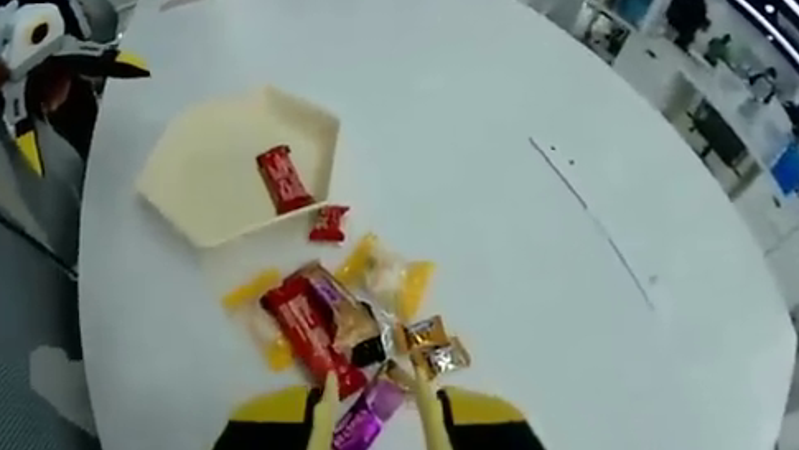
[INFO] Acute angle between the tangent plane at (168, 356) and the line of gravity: 90°
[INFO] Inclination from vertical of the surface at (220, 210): 89°
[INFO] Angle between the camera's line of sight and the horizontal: 54°
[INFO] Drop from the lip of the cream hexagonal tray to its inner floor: 0.026 m
